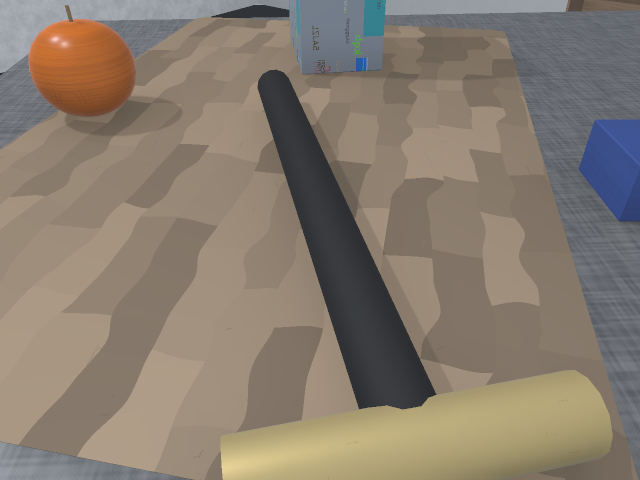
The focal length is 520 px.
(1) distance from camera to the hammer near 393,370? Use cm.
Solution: The camera is 16.1 cm from the hammer near 393,370.
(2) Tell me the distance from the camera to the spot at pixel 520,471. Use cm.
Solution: Somewhere near 14.8 cm.
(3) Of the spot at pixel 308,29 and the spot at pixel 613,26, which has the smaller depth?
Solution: Pretty sure it's the spot at pixel 308,29.
